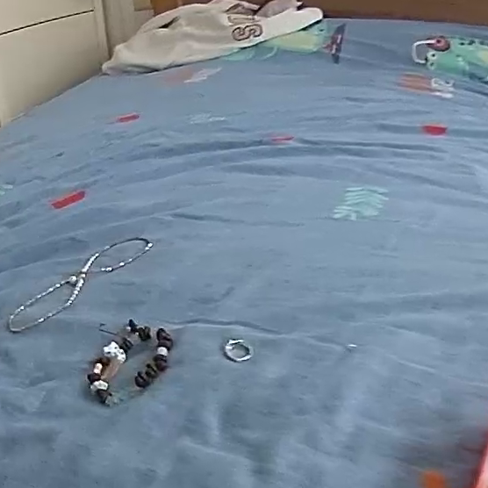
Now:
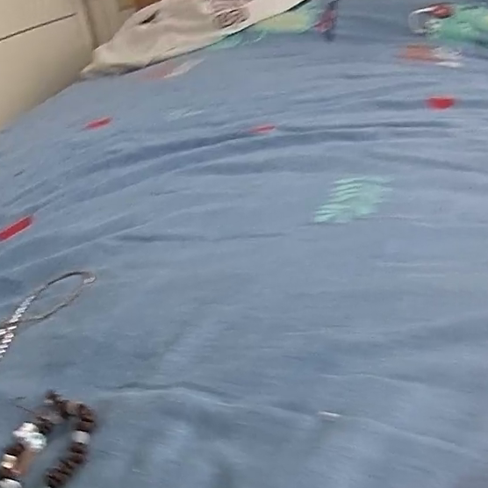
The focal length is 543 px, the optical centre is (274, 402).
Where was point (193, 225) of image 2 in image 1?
[233, 211]
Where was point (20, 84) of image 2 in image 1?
[37, 73]
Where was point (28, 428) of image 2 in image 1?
[113, 346]
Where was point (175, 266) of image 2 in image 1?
[223, 240]
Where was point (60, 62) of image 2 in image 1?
[75, 55]
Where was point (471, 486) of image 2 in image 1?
[450, 395]
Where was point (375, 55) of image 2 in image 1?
[376, 81]
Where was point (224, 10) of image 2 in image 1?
[241, 24]
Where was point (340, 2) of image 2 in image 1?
[346, 26]
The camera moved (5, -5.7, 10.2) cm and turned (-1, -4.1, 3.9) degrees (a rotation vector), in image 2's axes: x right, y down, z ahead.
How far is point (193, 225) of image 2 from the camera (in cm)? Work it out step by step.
In image 1: (233, 211)
Lens distortion: too large to triangulate
Depth: about 43.3 cm
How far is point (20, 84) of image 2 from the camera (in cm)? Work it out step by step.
In image 1: (37, 73)
Lens distortion: too large to triangulate
Depth: about 138.7 cm
